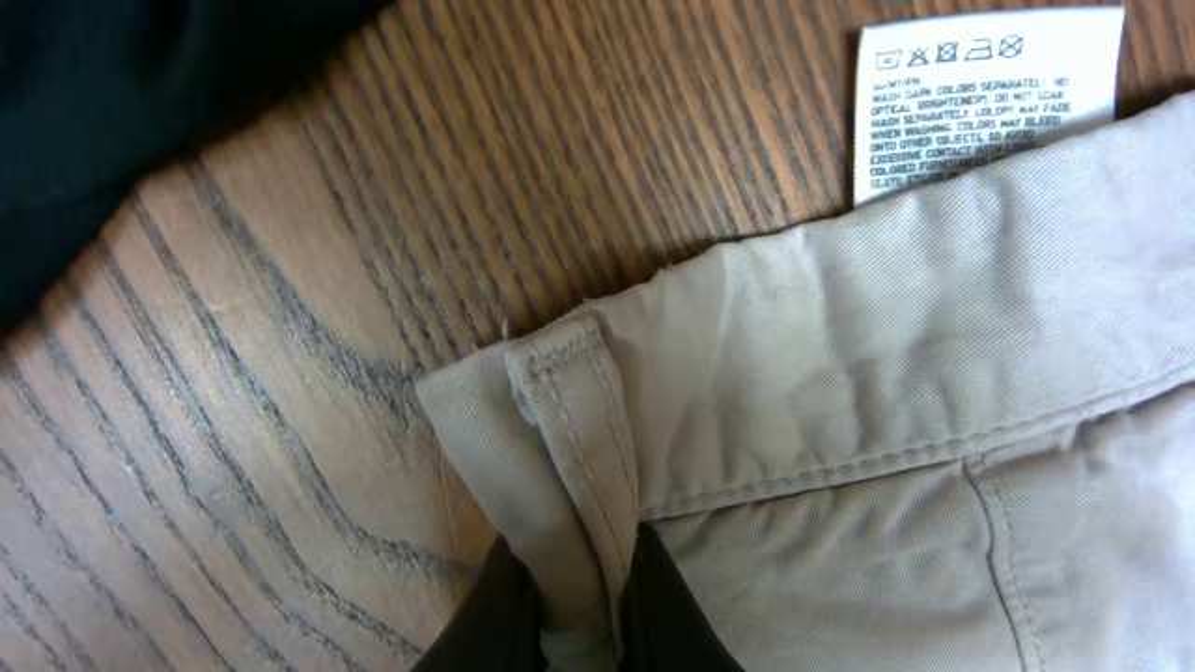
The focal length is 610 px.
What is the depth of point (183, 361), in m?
0.091
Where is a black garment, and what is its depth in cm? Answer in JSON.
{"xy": [131, 73], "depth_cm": 7.4}
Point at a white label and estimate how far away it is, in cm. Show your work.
Pixel: (990, 83)
Opposite edges: (855, 116), (1113, 86)
Size in the image = √((1113 - 855)² + (116 - 86)²) = 260 px
Real size ≈ 4.1 cm
Distance from the camera = focal length × real size / size in the image = 610 × 4.1 / 260 = 9.6 cm
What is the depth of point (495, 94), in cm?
8.8
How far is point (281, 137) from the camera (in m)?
0.087
